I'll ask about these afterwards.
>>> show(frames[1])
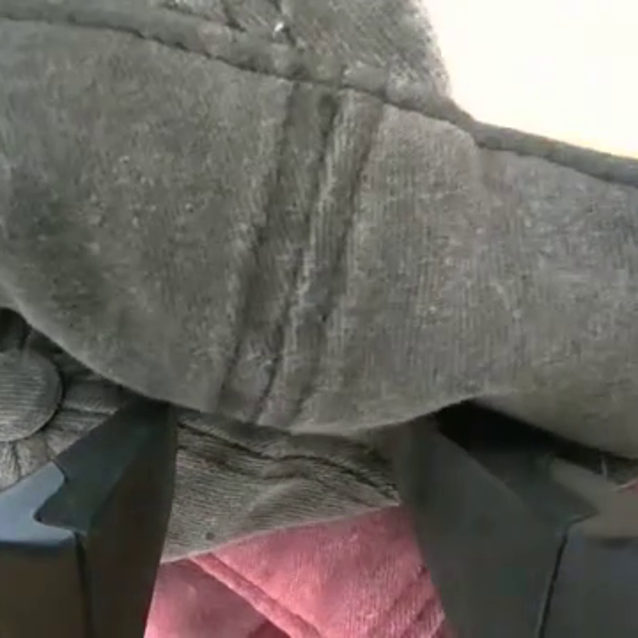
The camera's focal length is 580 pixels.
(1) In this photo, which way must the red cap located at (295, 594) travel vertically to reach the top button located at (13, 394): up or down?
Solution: Up.
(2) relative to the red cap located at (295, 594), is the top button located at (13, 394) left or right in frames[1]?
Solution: Left.
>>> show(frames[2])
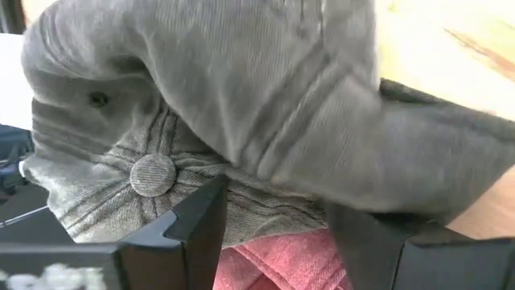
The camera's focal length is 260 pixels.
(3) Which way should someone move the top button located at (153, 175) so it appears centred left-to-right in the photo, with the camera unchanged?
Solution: Right.
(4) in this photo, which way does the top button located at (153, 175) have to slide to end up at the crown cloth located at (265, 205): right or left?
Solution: Right.
